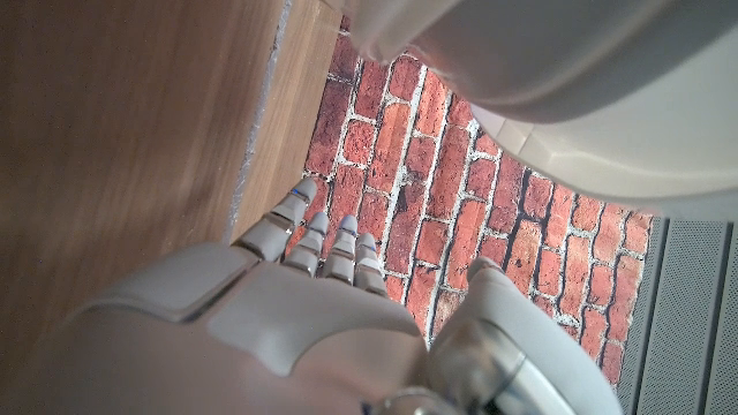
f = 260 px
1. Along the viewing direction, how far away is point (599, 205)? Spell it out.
fifty-nine centimetres
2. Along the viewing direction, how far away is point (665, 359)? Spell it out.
one hundred seven centimetres
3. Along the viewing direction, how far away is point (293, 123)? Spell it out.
thirty-eight centimetres
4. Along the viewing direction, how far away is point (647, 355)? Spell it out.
one hundred twelve centimetres
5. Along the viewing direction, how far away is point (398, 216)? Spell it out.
fifty-five centimetres
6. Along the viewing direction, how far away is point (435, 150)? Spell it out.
fifty-six centimetres
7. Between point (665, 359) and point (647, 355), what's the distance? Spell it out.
six centimetres
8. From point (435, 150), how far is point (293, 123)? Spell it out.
thirty-one centimetres
